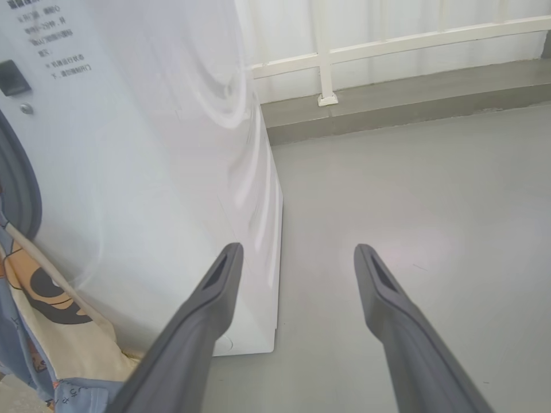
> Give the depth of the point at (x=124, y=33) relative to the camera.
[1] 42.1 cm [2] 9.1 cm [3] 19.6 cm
[3]
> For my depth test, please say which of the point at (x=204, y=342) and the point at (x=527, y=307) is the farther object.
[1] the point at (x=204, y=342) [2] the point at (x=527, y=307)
[2]
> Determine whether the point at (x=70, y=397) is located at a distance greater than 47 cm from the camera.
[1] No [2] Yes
[1]
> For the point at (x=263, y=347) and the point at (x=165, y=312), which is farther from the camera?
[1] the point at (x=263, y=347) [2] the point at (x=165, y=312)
[1]
